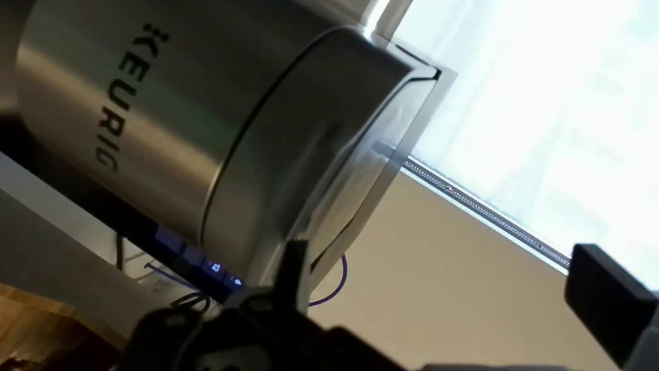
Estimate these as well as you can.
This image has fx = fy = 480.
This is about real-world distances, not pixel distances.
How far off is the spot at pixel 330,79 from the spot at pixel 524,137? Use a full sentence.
The actual distance between the spot at pixel 524,137 and the spot at pixel 330,79 is close to 32.8 inches.
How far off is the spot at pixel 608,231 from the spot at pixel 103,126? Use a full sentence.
The actual distance between the spot at pixel 103,126 and the spot at pixel 608,231 is close to 36.9 inches.
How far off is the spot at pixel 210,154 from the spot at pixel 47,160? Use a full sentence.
The actual distance between the spot at pixel 47,160 and the spot at pixel 210,154 is close to 9.4 inches.
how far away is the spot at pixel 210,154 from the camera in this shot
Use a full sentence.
By my estimate, the spot at pixel 210,154 is 6.7 inches from the camera.
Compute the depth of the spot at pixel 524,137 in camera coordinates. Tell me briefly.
The depth of the spot at pixel 524,137 is 36.0 inches.
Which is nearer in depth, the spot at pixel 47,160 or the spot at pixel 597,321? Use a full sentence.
From the camera's viewpoint, the closer of the spot at pixel 47,160 and the spot at pixel 597,321 is the spot at pixel 597,321.
